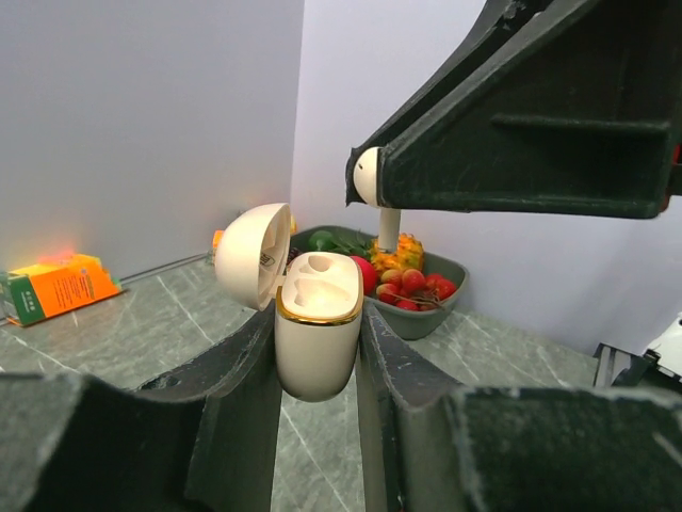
what depth is point <184, 193> at
I need it in inches. Tell me briefly.
Roughly 31.7 inches.
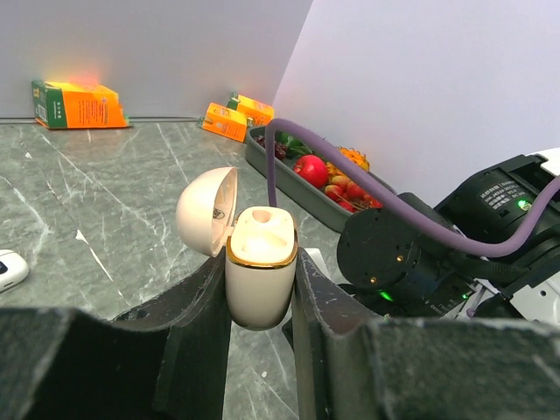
what depth is point <202, 54> at
I need it in inches. Tell me briefly.
Roughly 30.7 inches.
